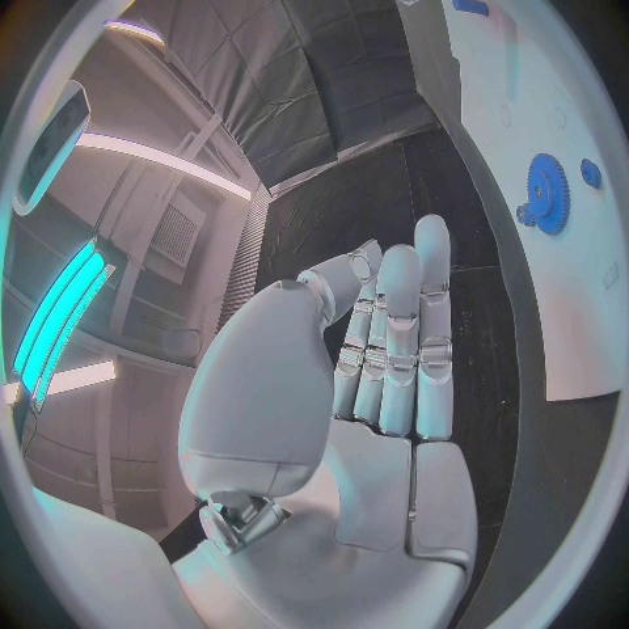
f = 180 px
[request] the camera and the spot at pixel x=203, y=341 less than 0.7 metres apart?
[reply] no
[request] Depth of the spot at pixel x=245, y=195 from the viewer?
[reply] 1.70 metres
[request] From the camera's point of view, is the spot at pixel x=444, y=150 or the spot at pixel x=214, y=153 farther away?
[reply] the spot at pixel x=214, y=153
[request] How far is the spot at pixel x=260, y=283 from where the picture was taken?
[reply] 1.15 metres
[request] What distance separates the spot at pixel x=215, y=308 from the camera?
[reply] 1.41 metres
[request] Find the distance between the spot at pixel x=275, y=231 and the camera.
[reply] 1.23 metres
